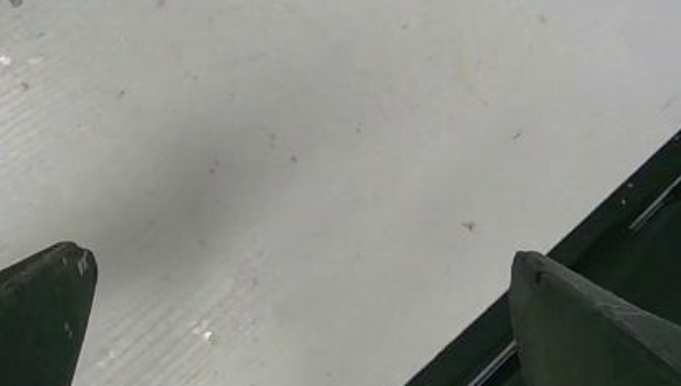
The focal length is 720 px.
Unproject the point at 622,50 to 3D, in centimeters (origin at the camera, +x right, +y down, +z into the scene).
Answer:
(14.4, -7.3, 36.7)

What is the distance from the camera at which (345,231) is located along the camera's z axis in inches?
12.23

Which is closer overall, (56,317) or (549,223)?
(56,317)

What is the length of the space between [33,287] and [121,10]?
180mm

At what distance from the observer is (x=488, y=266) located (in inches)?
13.34

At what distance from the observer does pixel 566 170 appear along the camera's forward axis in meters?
0.355

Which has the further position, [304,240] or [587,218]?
[587,218]

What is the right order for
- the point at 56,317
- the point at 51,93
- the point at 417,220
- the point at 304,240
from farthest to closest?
the point at 417,220 → the point at 304,240 → the point at 51,93 → the point at 56,317

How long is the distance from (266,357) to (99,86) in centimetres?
12.8

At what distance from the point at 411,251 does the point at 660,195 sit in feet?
0.493

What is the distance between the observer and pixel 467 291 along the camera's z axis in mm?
335

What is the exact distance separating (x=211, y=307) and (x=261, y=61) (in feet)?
0.337

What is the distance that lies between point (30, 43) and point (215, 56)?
70mm

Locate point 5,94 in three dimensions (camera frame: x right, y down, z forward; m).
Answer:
(-0.123, -0.036, 0.259)

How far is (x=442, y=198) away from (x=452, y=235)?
1.8 centimetres

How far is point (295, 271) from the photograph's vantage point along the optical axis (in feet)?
0.993

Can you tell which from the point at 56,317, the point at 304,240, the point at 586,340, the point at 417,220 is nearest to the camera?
the point at 586,340

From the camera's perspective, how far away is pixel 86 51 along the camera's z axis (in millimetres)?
269

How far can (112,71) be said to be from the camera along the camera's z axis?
27.3 centimetres

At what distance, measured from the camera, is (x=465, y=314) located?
0.334m

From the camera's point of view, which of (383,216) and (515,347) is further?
(515,347)

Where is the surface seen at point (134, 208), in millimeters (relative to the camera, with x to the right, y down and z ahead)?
(-80, 6, 277)

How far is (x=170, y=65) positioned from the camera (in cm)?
28.1
